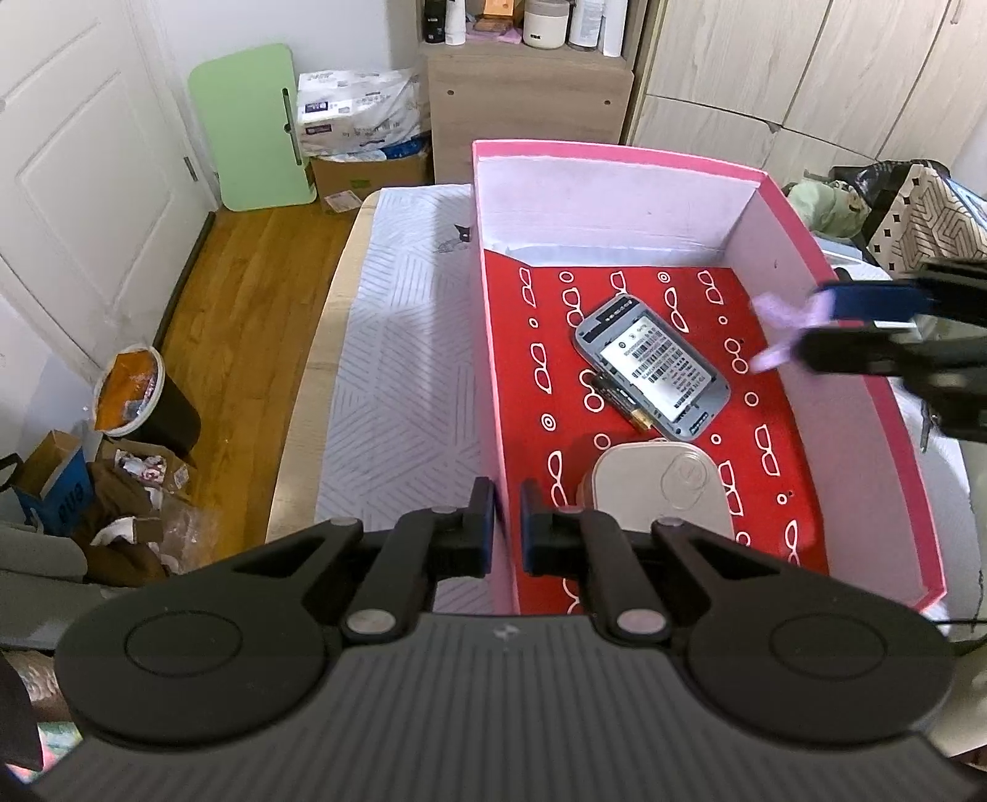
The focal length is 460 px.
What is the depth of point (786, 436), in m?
0.255
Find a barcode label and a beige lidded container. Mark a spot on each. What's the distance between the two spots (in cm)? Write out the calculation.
Barcode label: pixel (653, 366), depth ≈ 27.2 cm
Beige lidded container: pixel (660, 487), depth ≈ 19.8 cm
Gap in the image plane ≈ 6.0 cm
Depth gap = 27.2 − 19.8 = 7.4 cm
Total distance = √(gap in the image plane² + depth gap²) = √(6.0² + 7.4²) = 9.5 cm
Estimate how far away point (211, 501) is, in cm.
92.5
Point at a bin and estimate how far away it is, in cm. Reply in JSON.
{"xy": [144, 401], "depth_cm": 77.1}
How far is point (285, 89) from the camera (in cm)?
106.9
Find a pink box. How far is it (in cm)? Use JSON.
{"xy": [617, 152], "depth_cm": 26.3}
